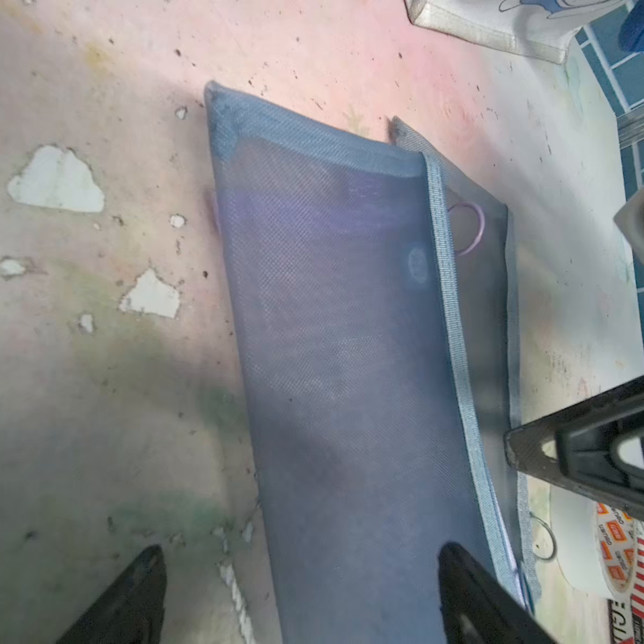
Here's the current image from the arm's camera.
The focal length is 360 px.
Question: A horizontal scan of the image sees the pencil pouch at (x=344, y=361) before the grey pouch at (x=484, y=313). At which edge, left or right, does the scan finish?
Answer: right

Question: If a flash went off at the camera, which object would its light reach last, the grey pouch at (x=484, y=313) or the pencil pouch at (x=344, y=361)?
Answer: the grey pouch

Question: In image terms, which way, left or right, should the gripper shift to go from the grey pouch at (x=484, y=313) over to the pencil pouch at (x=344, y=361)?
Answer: left

